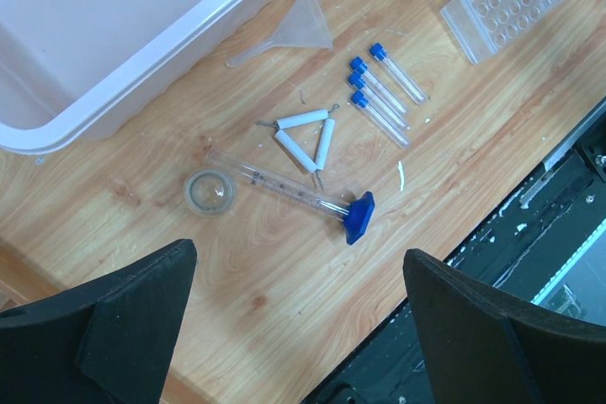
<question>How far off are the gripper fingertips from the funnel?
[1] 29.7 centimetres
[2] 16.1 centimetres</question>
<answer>[1]</answer>
